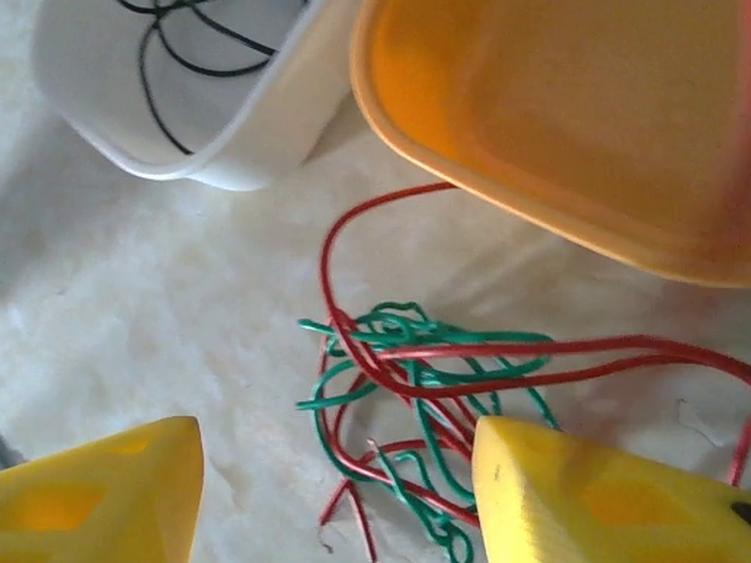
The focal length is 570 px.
**Question:** Is the gripper's aim off the white tub near x=240, y=152 by no more than 0.05 m? Answer in JSON.
**Answer:** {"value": true}

**Question:** How much further along its pointing direction must the tool tip go to reach the level of the white tub near x=240, y=152? I need it in metres. Answer in JSON.
**Answer:** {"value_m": 0.149}

